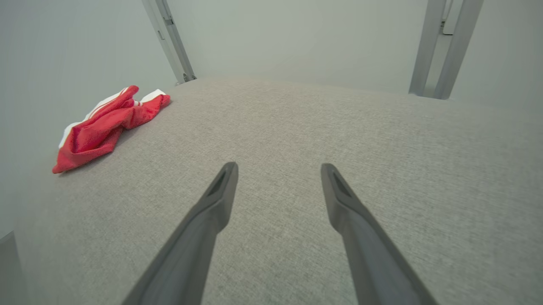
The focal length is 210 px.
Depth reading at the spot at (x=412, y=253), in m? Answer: Estimated at 0.136 metres.
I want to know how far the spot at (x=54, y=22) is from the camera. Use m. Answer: Somewhere near 0.596 metres.
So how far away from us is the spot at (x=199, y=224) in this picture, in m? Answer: 0.072 metres.
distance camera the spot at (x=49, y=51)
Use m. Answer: About 0.606 metres from the camera.
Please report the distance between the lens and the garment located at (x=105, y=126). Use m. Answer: About 0.313 metres.
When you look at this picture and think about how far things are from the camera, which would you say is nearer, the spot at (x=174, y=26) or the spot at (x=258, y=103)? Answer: The spot at (x=258, y=103).
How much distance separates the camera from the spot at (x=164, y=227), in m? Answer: 0.194 metres.
